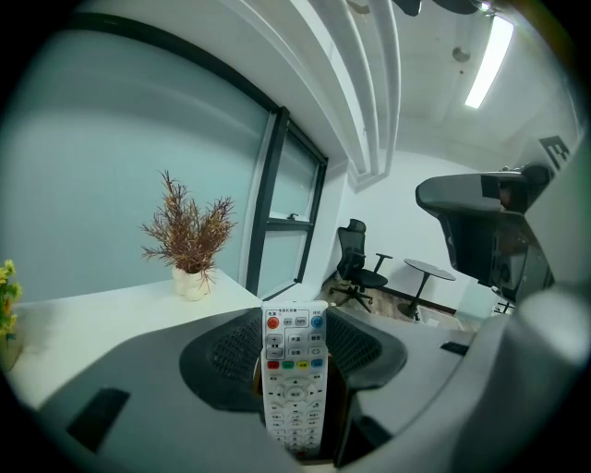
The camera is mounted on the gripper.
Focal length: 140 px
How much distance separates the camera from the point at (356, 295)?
175.2 cm
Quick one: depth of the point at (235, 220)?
89.1 cm
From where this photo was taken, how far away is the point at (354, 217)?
249.1 cm
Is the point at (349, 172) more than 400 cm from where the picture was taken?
no
